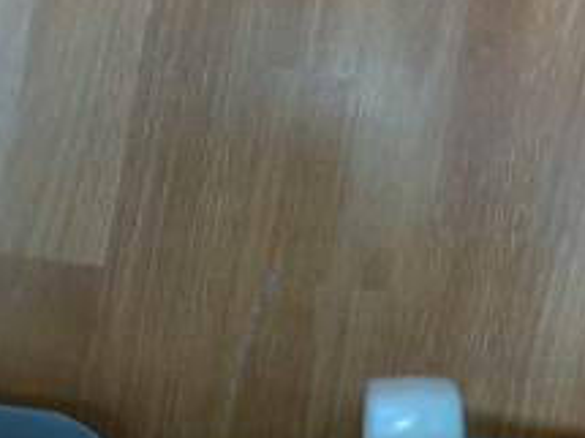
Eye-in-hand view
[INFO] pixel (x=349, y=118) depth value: 0.22 meters
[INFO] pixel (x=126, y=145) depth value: 0.21 meters
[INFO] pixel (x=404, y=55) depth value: 0.22 meters
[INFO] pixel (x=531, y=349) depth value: 0.23 meters
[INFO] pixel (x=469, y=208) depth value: 0.22 meters
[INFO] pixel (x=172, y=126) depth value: 0.21 meters
